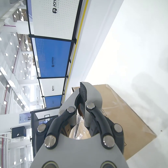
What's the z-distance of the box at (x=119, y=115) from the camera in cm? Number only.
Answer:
23.8
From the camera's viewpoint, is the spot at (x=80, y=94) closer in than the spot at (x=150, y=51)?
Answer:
Yes
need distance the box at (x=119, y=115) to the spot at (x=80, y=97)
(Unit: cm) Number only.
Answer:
18.6
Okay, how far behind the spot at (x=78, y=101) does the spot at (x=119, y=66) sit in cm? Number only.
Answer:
19.5
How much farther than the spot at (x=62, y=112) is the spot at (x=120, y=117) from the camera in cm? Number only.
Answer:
14.5
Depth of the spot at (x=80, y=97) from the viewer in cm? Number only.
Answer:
11.0
